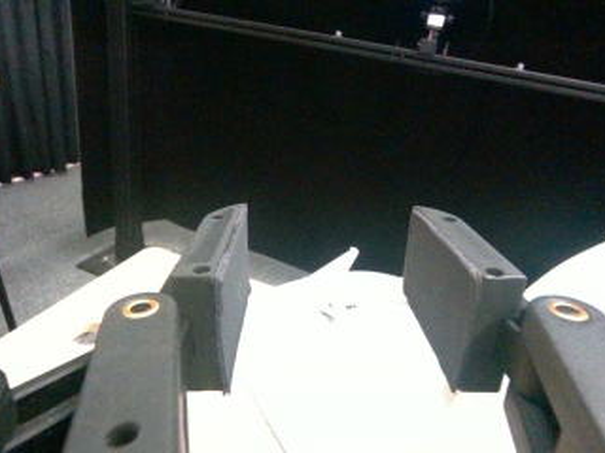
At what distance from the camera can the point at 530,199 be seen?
1.196 metres

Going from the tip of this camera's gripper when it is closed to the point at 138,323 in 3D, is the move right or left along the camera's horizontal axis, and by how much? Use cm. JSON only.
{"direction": "left", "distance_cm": 3.3}

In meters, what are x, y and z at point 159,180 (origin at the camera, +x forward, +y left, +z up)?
(1.705, 0.600, 0.194)

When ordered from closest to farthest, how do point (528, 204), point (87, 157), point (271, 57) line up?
point (528, 204), point (271, 57), point (87, 157)

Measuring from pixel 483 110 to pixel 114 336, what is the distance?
1271mm

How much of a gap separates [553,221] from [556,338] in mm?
1320

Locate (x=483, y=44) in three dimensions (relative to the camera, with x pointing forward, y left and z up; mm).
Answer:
(1136, -495, 502)

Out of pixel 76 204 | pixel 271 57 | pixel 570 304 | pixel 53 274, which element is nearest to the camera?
pixel 570 304

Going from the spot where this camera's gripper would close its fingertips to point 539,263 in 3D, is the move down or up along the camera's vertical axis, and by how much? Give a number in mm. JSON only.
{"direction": "down", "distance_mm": 104}

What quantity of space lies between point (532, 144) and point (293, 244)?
2.772 feet

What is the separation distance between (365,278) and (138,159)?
1.419m

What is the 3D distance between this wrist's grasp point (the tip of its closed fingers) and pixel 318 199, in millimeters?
1352

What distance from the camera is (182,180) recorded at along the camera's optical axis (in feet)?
5.461

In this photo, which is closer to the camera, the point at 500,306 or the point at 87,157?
the point at 500,306

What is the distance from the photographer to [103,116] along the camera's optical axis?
1456 millimetres

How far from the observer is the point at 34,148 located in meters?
2.324

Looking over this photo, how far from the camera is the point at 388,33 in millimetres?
1197

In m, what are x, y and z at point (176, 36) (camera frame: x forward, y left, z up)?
(1.422, 0.442, 0.666)

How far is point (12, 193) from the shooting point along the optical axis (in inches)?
85.55

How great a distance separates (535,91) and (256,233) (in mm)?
1035

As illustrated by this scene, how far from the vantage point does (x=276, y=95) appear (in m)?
1.379

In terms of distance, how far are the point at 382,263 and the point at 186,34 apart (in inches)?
41.32

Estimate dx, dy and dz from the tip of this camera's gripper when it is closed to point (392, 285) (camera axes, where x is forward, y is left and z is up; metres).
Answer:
(0.233, -0.069, -0.042)

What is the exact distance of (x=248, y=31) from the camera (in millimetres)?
1269

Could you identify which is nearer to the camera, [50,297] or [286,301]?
[286,301]

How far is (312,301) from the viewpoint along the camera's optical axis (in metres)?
0.313

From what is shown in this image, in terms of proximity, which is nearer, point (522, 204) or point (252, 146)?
point (522, 204)
